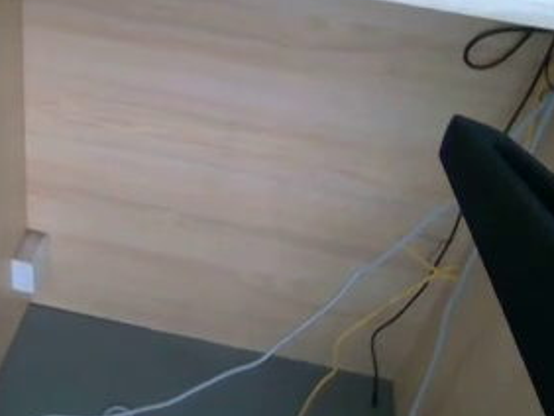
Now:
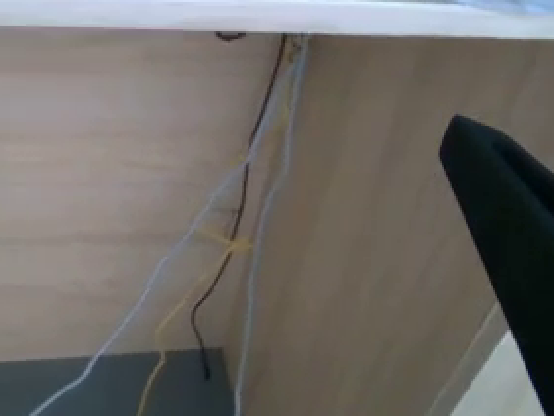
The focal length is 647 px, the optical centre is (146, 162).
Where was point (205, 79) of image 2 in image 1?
[441, 104]
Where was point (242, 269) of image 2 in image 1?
[433, 303]
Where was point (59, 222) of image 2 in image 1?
[264, 214]
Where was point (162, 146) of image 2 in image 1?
[381, 161]
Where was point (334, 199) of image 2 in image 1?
out of view
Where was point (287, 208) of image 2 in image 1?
hidden
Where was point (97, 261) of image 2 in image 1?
[289, 260]
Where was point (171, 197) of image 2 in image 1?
[378, 213]
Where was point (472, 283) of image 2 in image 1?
out of view
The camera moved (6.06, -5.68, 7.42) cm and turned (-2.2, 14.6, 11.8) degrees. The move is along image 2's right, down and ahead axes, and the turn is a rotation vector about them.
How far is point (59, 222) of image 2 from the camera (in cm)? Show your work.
Match in image 1: (264, 214)
Lens distortion: small
Corrected for the turn = (264, 214) rotated by (2.2, -14.6, -11.8) degrees = (104, 181)
Disparity in x = 104 − 59 = 45 px
Pixels from centre = 104 − 146 = -42 px
Depth = (focal length × move right − pixels from centre × move ahead) ÷ disparity = (647 × 6.06 − (-42) × 7.42) ÷ 45 = (3920.82 − (-311.64)) ÷ 45 = 4232.46 ÷ 45 = 94.1 cm
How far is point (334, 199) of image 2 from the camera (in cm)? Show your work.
Match in image 1: out of view, so can't triangulate
Depth ≈ 73.3 cm
